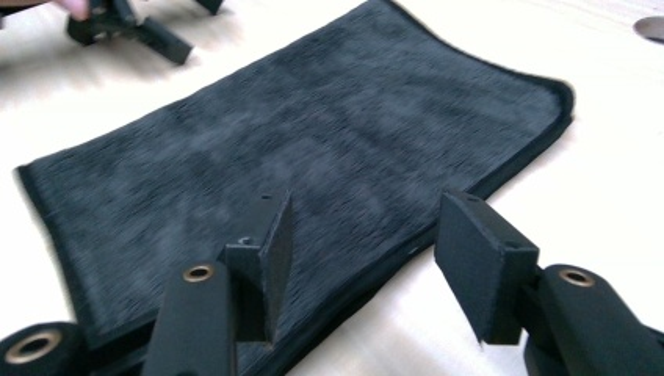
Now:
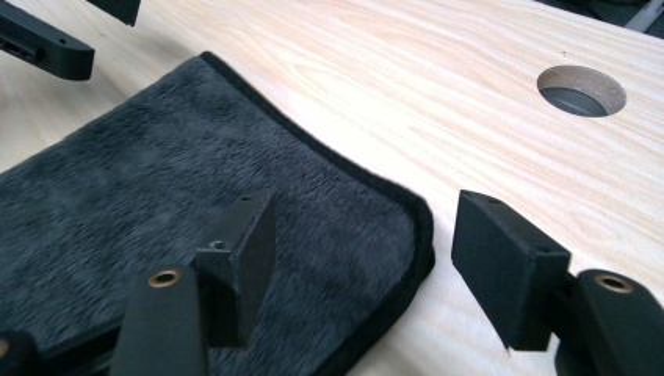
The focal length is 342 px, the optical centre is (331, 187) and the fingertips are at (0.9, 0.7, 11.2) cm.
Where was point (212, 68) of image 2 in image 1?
[389, 5]
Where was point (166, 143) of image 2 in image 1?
[357, 52]
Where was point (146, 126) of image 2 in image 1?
[343, 40]
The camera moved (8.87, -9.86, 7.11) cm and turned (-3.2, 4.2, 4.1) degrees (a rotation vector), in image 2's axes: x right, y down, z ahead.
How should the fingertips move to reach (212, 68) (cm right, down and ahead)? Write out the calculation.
In image 1: (389, 5)
Lens distortion: small
Corrected for the turn = (389, 5) rotated by (3.2, -4.2, -4.1) degrees = (351, -22)
Parallax in x = 351 − 212 = 139 px
Pixels from centre = 351 − 331 = 20 px
Depth = (focal length × move right − pixels from centre × move ahead) ÷ parallax = (342 × 8.87 − 20 × 7.11) ÷ 139 = (3033.54 − 142.2) ÷ 139 = 2891.34 ÷ 139 = 20.8 cm
Right of the camera = (x − centre x) × depth ÷ focal length = (212 − 331) × 20.8 ÷ 342 = -7.2 cm
Down from the camera = (y − centre y) × depth ÷ focal length = (68 − 187) × 20.8 ÷ 342 = -7.2 cm
From the fingertips = (right, down, depth) − fingertips = (-7.2, -7.2, 20.8) − (0.9, 0.7, 11.2) = (-8.1, -7.9, 9.6) cm
Between the fingers? no
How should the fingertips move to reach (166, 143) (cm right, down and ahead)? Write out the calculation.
In image 1: (357, 52)
Lens distortion: small
Corrected for the turn = (357, 52) rotated by (3.2, -4.2, -4.1) degrees = (322, 29)
Parallax in x = 322 − 166 = 156 px
Pixels from centre = 322 − 331 = -9 px
Depth = (focal length × move right − pixels from centre × move ahead) ÷ parallax = (342 × 8.87 − (-9) × 7.11) ÷ 156 = (3033.54 − (-63.99)) ÷ 156 = 3097.53 ÷ 156 = 19.9 cm
Right of the camera = (x − centre x) × depth ÷ focal length = (166 − 331) × 19.9 ÷ 342 = -9.6 cm
Down from the camera = (y − centre y) × depth ÷ focal length = (143 − 187) × 19.9 ÷ 342 = -2.6 cm
From the fingertips = (right, down, depth) − fingertips = (-9.6, -2.6, 19.9) − (0.9, 0.7, 11.2) = (-10.5, -3.3, 8.7) cm
Between the fingers? no
